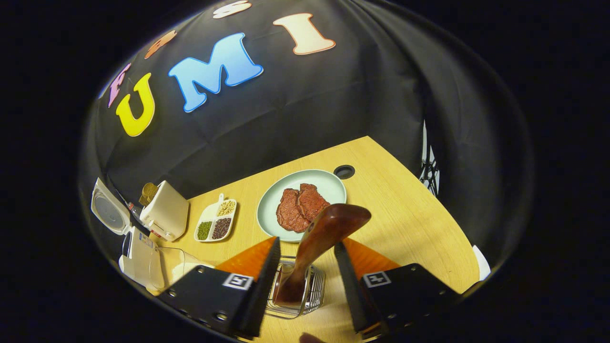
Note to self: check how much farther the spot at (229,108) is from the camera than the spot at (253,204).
~69 mm
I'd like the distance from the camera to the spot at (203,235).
~321 mm
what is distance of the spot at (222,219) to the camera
~352 mm
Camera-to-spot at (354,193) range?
~308 mm
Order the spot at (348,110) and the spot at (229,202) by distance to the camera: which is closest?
the spot at (229,202)
